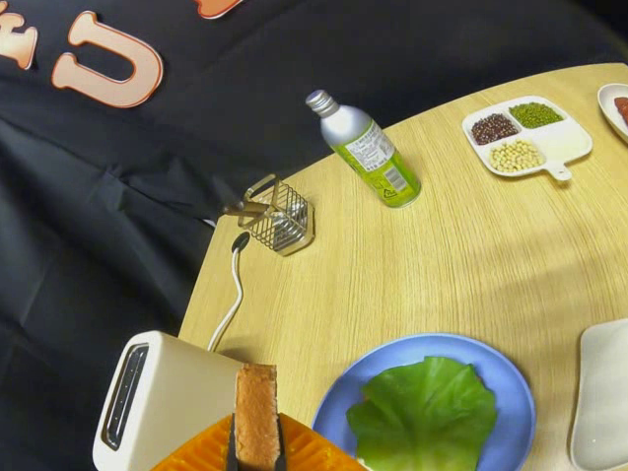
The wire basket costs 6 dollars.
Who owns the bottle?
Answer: The photo can't tell who owns the bottle.
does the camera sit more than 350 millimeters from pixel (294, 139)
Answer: Yes.
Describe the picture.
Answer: A gripper holds a brown piece of what looks like bread above a wooden table with a white toaster, a green and silver bottle, a wire basket, a divided white dish and a blue plate with a green leaf on it.
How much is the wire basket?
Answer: 6 dollars
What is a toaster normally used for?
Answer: It is used to brown slices of bread with heat.
